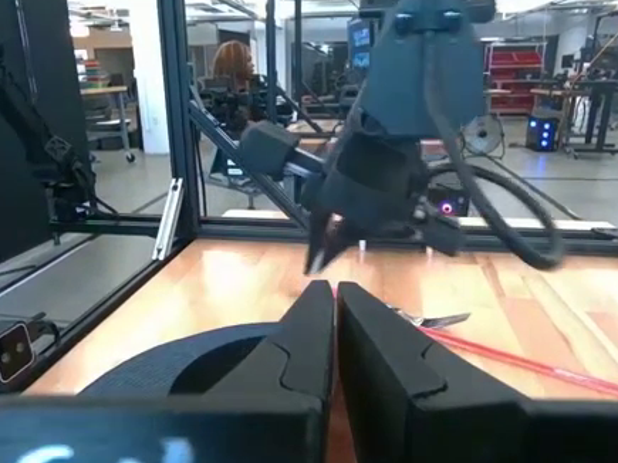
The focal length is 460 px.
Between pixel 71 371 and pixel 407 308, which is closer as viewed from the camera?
pixel 71 371

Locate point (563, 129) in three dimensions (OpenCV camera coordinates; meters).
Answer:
(2.619, -1.050, 4.846)

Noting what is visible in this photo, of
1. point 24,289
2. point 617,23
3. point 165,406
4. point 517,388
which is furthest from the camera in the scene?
point 617,23

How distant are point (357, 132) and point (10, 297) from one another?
275.0 cm

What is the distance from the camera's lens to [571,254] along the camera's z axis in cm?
79.7

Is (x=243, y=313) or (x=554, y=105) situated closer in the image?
(x=243, y=313)

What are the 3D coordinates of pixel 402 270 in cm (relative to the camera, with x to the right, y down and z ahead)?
(14.6, 6.1, 73.1)

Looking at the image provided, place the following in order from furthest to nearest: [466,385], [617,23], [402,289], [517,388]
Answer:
[617,23] > [402,289] > [517,388] > [466,385]

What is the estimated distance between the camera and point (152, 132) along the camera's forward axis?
15.183 ft

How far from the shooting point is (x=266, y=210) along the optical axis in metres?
1.026

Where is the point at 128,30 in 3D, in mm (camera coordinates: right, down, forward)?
(-1759, -1957, 4383)

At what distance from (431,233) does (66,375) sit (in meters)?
0.388

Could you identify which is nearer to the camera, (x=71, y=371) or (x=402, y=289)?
(x=71, y=371)

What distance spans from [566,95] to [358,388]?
18.152ft

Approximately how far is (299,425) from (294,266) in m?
0.718

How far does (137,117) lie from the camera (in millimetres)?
4620

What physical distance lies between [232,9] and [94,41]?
59.53 inches

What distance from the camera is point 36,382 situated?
44.5 cm

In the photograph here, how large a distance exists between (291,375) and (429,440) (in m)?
0.019

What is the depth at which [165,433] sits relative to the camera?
3.3 cm

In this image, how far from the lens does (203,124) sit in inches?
32.30

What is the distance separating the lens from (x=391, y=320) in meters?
0.084

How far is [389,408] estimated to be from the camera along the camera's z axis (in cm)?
6.9
